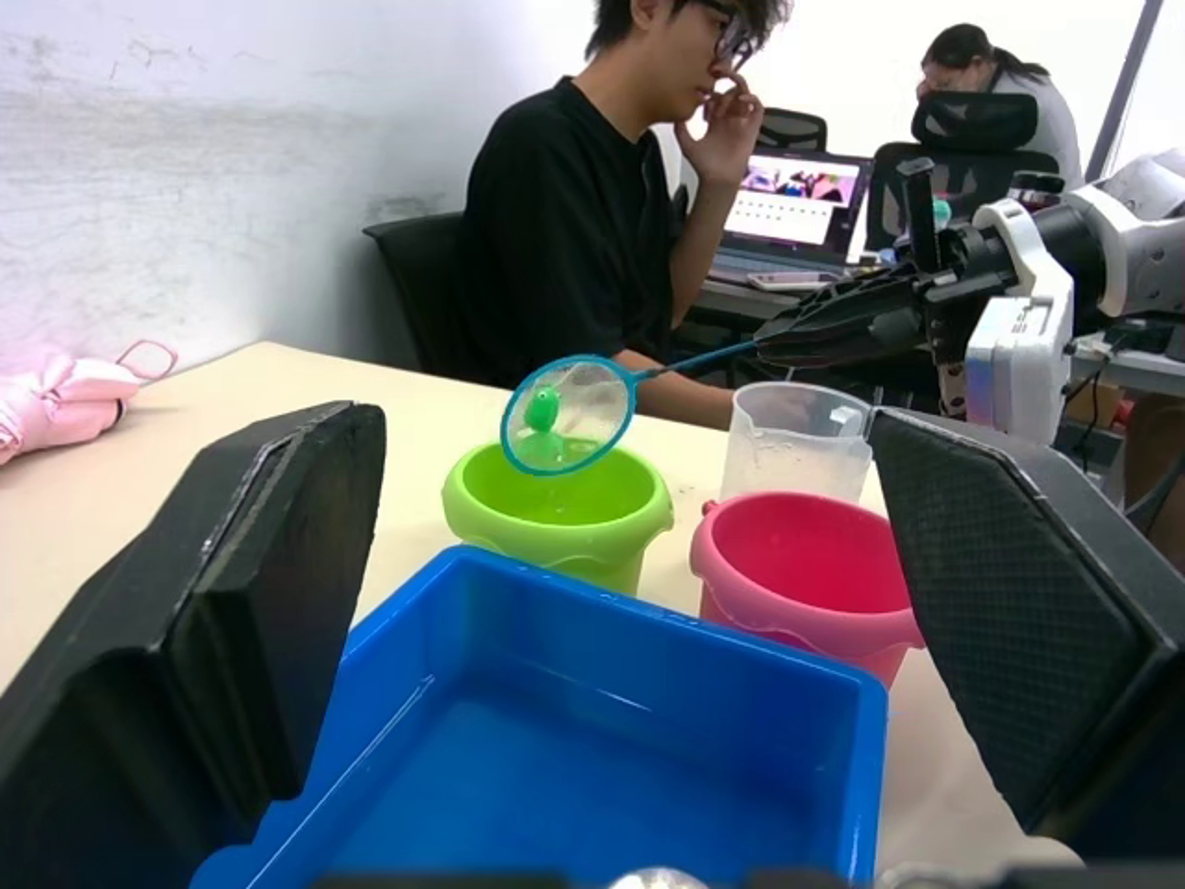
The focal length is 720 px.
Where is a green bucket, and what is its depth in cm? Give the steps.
Pixel: (582, 541)
Opposite edges: (457, 466), (659, 533)
Apparent size = sqrt((659 - 457)^2 + (533 - 466)^2) = 213 px
Actual size: about 10.8 cm
Depth = focal length * actual size / apparent size = 720 * 10.8 / 213 = 36.5 cm
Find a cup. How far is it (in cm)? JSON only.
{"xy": [771, 452], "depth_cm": 36.8}
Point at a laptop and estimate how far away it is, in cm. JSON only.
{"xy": [800, 199], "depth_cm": 121.7}
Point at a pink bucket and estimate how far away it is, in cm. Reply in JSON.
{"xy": [800, 545], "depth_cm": 35.3}
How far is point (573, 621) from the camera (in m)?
0.308
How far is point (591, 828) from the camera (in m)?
0.260
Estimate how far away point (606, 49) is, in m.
0.910
